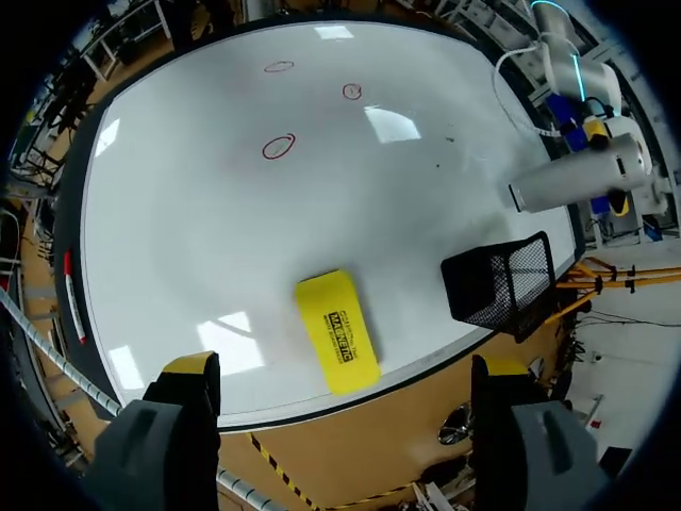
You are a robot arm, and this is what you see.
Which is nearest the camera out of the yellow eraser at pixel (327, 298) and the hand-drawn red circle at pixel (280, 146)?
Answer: The yellow eraser, by the look of it.
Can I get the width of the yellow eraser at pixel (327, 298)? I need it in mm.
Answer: About 47 mm.
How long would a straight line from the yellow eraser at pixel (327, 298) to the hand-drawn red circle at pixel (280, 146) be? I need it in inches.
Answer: 6 in or so.
